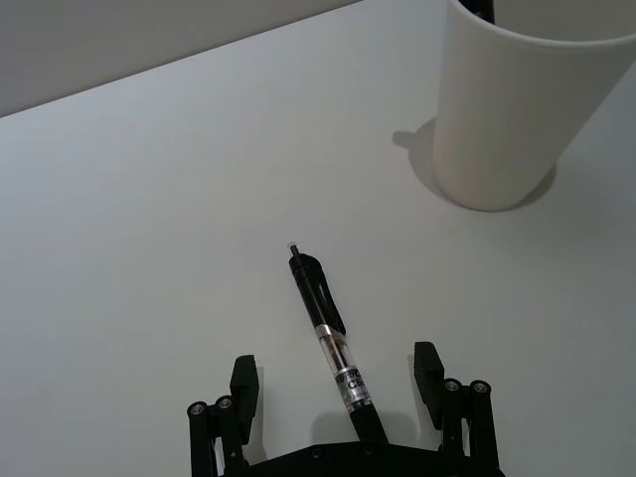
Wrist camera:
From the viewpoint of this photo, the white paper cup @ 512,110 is sixteen centimetres away.
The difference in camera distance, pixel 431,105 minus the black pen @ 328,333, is ten centimetres.
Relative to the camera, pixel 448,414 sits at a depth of fifteen centimetres.
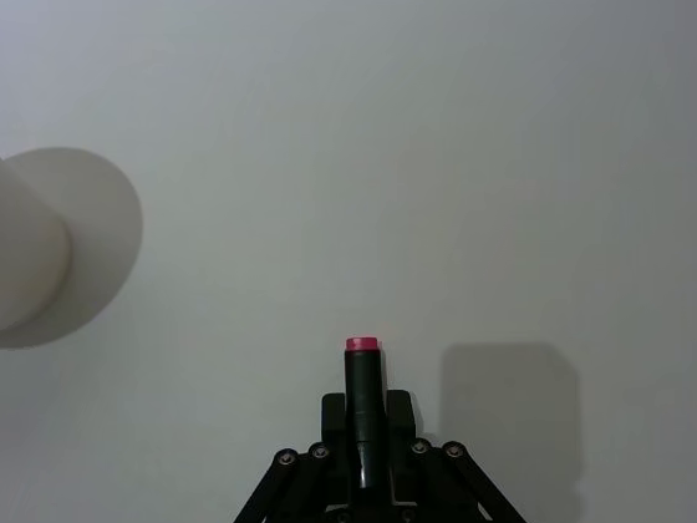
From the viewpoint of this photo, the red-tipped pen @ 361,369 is sixteen centimetres away.
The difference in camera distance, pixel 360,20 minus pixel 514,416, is six centimetres.
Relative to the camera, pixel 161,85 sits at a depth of twenty-five centimetres.
